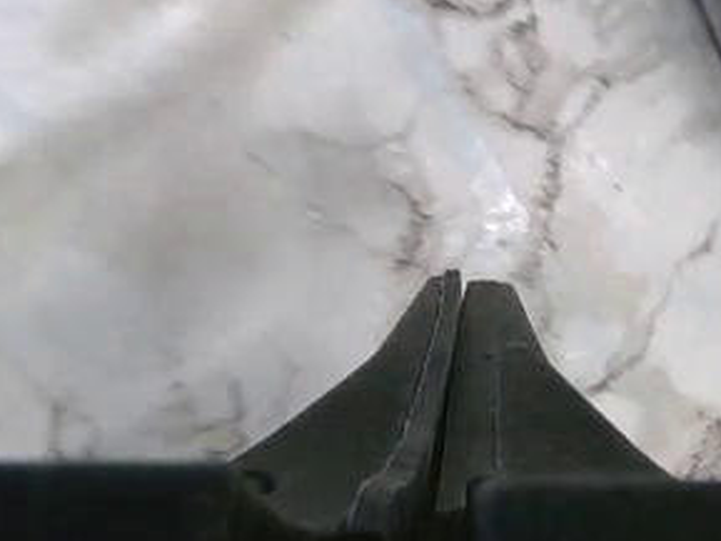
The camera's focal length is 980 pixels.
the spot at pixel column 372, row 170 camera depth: 205 millimeters.
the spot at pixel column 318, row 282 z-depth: 203 millimeters.
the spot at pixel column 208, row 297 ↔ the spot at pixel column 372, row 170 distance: 42 millimeters.
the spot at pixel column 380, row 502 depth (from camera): 67 millimeters.
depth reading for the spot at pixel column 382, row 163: 206 millimeters.
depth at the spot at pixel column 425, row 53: 206 millimeters.
